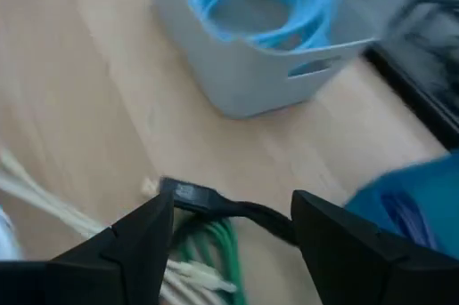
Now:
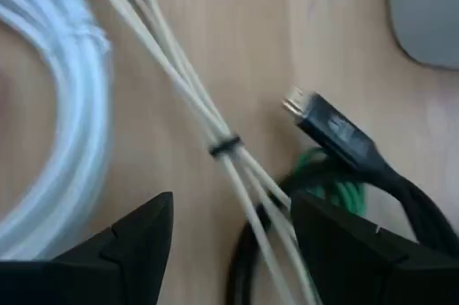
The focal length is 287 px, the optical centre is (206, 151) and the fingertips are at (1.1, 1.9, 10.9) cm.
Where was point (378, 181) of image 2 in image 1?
[229, 213]
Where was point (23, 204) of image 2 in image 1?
out of view
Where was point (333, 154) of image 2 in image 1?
[190, 210]
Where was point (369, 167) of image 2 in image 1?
[214, 208]
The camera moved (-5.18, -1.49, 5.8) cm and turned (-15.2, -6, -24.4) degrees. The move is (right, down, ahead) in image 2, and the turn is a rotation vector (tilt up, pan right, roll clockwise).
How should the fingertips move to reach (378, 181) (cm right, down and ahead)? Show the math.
Match in image 1: (229, 213)
Lens distortion: small
Without the rotation = (229, 213) rotated by (15.2, 6, 24.4) degrees = (246, 149)
Parallax in x = 246 - 378 = -132 px
Pixels from centre = 246 - 206 = 40 px
Depth = (focal length * move right - pixels from centre * move ahead) / parallax = (287 * (-5.18) - 40 * 5.8) / (-132) = (-1486.66 - 232) / (-132) = -1718.66 / (-132) = 13.0 cm
Right of the camera = (x - centre x) * depth / focal length = (378 - 206) * 13.0 / 287 = 7.8 cm
Down from the camera = (y - centre y) * depth / focal length = (181 - 151) * 13.0 / 287 = 1.4 cm
From the fingertips = (right, down, depth) - fingertips = (7.8, 1.4, 13.0) - (1.1, 1.9, 10.9) = (6.7, -0.5, 2.1) cm
Between the fingers? no
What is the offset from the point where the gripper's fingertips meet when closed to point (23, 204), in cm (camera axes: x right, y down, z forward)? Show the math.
Match in image 1: out of view, so can't triangulate
Estimated depth ~ 9.0 cm
Right of the camera = (x - centre x) * depth / focal length = (23 - 206) * 9.0 / 287 = -5.7 cm
Down from the camera = (y - centre y) * depth / focal length = (204 - 151) * 9.0 / 287 = 1.7 cm
From the fingertips = (right, down, depth) - fingertips = (-5.7, 1.7, 9.0) - (1.1, 1.9, 10.9) = (-6.8, -0.2, -1.9) cm
Between the fingers? no
